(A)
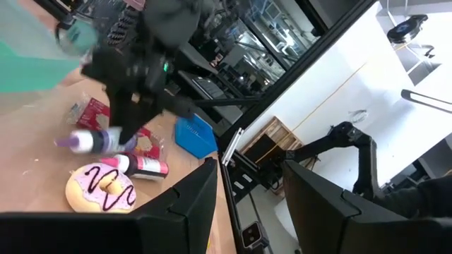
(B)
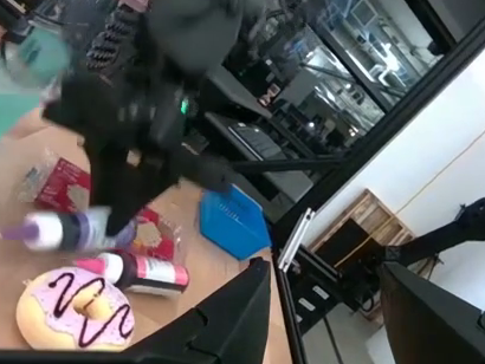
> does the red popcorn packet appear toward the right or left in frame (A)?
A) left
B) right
A)
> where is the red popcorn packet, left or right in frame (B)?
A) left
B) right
A)
